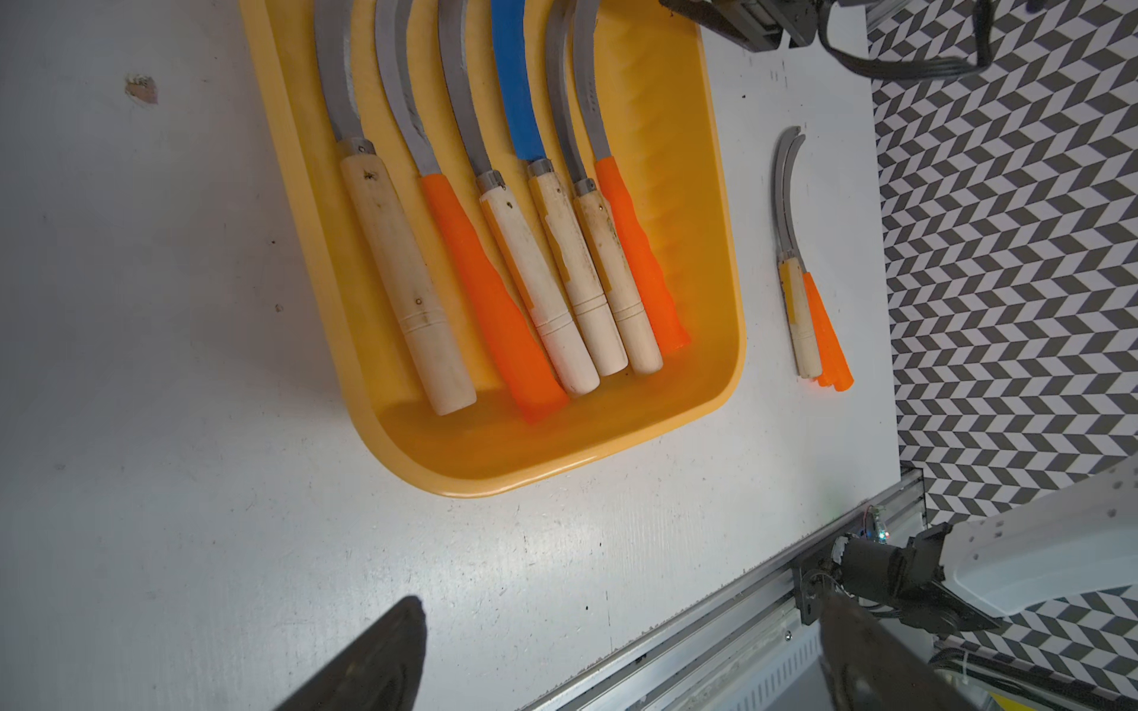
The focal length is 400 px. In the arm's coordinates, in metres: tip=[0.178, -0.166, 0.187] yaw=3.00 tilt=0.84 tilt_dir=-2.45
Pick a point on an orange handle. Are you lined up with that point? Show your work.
Orange handle: pixel (515, 351)
Going straight down, the gripper lands at: (417, 495)
Error right in the image ≈ 0.046 m
Error up in the image ≈ 0.079 m
Image right, in the arm's axes = (cos(yaw), sin(yaw)) = (cos(3.00), sin(3.00)) = (-0.990, 0.141)
Image up, in the arm's axes = (-sin(yaw), cos(yaw)) = (-0.141, -0.990)
Move = error right · image right + error up · image up = 0.046 · (-0.990, 0.141) + 0.079 · (-0.141, -0.990) = (-0.057, -0.072) m
Target = tip + move = (0.178, -0.166) + (-0.057, -0.072) = (0.121, -0.238) m
Distance to move = √((-0.057)² + (-0.072)²) = 0.092 m
Lined up (within 0.02 m)? 0.092 ≥ 0.02, so no
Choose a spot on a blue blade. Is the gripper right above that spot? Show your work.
Blue blade: pixel (504, 31)
Going straight down, the gripper lands at: (417, 495)
Error right in the image ≈ 0.032 m
Error up in the image ≈ 0.271 m
Image right, in the arm's axes = (cos(yaw), sin(yaw)) = (cos(3.00), sin(3.00)) = (-0.990, 0.141)
Image up, in the arm's axes = (-sin(yaw), cos(yaw)) = (-0.141, -0.990)
Move = error right · image right + error up · image up = 0.032 · (-0.990, 0.141) + 0.271 · (-0.141, -0.990) = (-0.070, -0.264) m
Target = tip + move = (0.178, -0.166) + (-0.070, -0.264) = (0.108, -0.430) m
Distance to move = √((-0.070)² + (-0.264)²) = 0.273 m
Lined up (within 0.02 m)? 0.273 ≥ 0.02, so no
